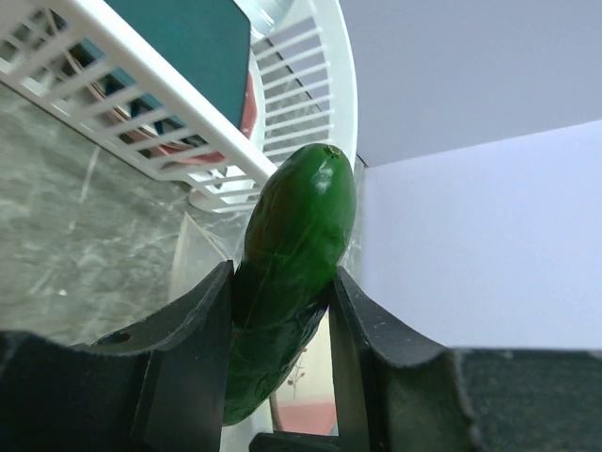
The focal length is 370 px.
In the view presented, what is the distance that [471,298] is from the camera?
0.71 metres

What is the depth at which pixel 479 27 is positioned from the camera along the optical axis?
0.55 meters

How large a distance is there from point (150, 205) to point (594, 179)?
755mm

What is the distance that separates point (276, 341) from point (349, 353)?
0.199 feet

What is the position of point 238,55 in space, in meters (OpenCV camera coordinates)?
(-0.064, -0.181, 0.384)

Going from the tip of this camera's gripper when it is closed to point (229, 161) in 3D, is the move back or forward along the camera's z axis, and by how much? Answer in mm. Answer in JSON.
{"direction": "forward", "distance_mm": 145}

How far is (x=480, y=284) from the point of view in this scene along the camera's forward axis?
71.4cm

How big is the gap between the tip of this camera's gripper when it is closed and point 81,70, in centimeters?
20.6

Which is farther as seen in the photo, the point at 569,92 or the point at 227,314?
the point at 569,92

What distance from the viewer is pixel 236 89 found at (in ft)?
1.23

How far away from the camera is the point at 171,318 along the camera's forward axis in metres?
0.09

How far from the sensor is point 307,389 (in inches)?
22.21

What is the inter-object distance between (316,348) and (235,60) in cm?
44.3

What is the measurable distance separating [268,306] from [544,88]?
735 millimetres

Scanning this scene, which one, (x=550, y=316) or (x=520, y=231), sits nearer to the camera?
(x=550, y=316)

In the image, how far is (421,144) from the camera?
2.716ft

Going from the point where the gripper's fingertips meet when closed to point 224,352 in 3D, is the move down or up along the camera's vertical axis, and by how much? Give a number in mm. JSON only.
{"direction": "down", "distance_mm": 19}

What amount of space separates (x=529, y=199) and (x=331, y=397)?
0.53 m

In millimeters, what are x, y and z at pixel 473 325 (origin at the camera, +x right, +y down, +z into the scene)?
(332, 185, 698)

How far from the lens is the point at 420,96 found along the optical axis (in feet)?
2.28

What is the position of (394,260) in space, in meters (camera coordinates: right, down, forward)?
(0.212, 0.071, 0.825)

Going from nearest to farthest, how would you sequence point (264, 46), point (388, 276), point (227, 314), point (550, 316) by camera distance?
1. point (227, 314)
2. point (264, 46)
3. point (550, 316)
4. point (388, 276)

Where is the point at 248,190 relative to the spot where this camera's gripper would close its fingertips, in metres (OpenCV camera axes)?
(-0.042, -0.053, 0.200)

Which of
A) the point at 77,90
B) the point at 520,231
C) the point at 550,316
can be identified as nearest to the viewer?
the point at 77,90

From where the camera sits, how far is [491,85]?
2.141ft

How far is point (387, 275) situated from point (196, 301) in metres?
0.76

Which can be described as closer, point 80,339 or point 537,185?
point 80,339
